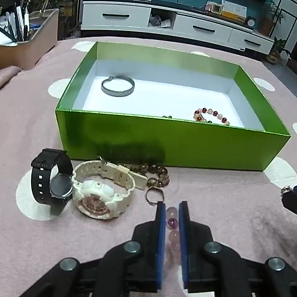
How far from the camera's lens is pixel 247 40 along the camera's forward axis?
1.811 meters

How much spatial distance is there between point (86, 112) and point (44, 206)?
107mm

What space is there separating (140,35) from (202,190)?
188.1 centimetres

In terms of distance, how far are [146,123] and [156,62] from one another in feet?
0.670

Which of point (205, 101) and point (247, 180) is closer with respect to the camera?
point (247, 180)

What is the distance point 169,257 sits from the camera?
17.8 cm

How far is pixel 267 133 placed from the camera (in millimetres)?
212

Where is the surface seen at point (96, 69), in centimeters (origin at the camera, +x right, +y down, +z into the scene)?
(-10.0, -14.7, 35.8)

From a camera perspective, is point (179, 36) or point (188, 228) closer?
point (188, 228)

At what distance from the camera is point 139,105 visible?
32.8 cm

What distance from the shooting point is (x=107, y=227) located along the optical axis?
19.1 centimetres

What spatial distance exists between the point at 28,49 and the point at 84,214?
1.189ft

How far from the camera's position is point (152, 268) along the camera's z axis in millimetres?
71

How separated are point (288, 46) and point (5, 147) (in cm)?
318.2

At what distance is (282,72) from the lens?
206.5cm

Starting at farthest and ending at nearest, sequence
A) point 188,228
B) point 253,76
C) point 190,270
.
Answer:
point 253,76 > point 188,228 > point 190,270

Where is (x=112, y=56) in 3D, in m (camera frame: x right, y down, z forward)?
(-0.066, -0.165, 0.344)

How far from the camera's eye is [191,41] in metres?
1.831

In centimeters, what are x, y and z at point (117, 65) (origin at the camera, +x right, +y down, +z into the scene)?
(-6.1, -15.2, 35.7)

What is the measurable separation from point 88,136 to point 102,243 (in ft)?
0.356

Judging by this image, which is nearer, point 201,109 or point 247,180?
point 247,180

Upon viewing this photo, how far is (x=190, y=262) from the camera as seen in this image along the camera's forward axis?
70mm

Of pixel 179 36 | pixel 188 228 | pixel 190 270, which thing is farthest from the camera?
pixel 179 36
